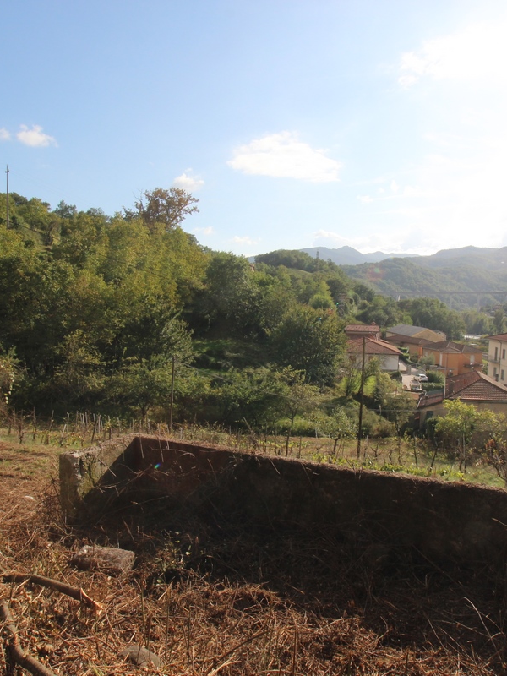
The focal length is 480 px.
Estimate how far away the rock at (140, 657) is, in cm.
252.9
